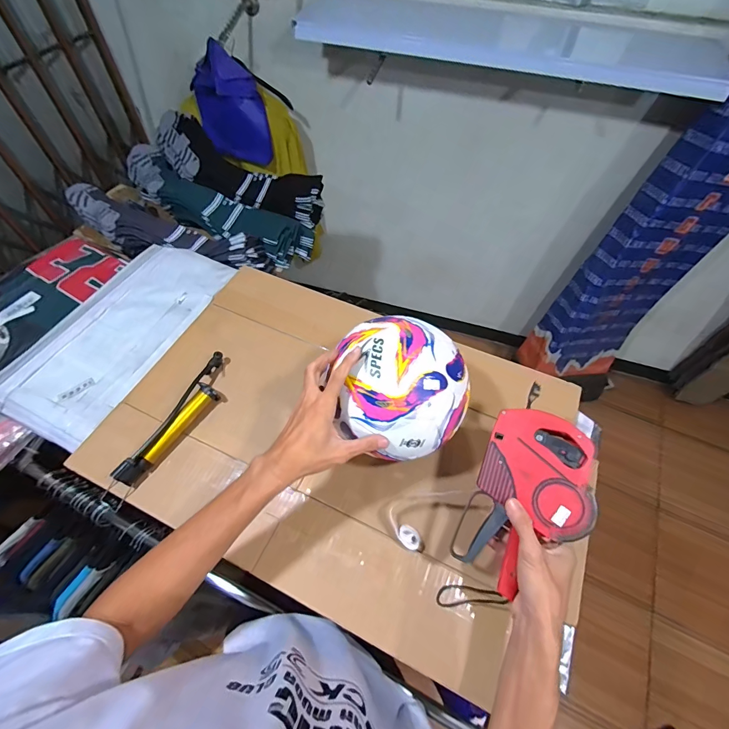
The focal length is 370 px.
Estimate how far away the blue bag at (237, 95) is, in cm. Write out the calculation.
Edges: (209, 38), (249, 163)
True span ≈ 45.0 cm
Apparent span = √((249 − 209)² + (163 − 38)²) = 131 px
Depth = focal length × true span ÷ apparent span = 370 × 45.0 ÷ 131 = 127.1 cm
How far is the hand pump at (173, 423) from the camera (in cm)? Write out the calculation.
Edges: (229, 360), (123, 484)
True span ≈ 27.7 cm
Apparent span = √((229 − 123)² + (484 − 360)²) = 163 px
Depth = focal length × true span ÷ apparent span = 370 × 27.7 ÷ 163 = 62.9 cm
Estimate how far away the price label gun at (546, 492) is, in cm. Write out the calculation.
Edges: (548, 412), (507, 601)
True span ≈ 24.7 cm
Apparent span = √((548 − 507)² + (601 − 412)²) = 193 px
Depth = focal length × true span ÷ apparent span = 370 × 24.7 ÷ 193 = 47.4 cm
